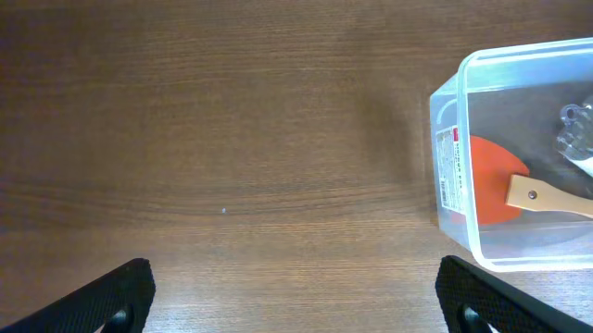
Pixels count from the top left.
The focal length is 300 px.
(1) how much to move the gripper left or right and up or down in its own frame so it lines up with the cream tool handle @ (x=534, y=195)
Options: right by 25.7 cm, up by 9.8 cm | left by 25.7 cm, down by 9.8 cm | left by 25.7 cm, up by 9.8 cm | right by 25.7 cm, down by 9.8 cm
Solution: right by 25.7 cm, down by 9.8 cm
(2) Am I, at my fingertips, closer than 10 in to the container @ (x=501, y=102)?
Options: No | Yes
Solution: No
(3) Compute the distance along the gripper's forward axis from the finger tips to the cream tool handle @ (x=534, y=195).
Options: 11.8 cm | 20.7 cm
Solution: 20.7 cm
